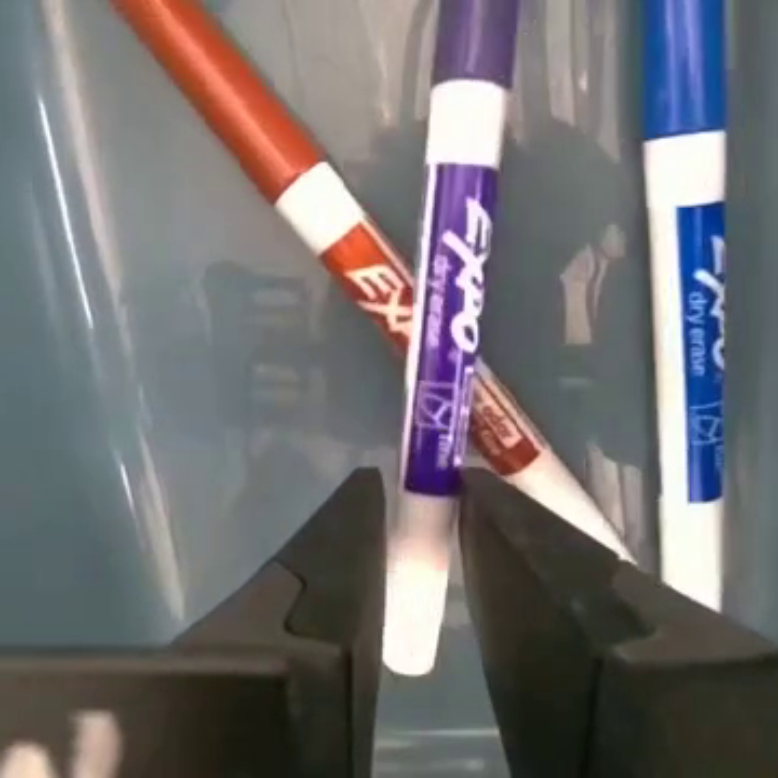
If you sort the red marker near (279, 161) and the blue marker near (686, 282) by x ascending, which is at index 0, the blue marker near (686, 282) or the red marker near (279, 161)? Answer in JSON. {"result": "the red marker"}
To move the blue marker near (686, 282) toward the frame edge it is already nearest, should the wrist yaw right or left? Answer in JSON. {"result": "left"}
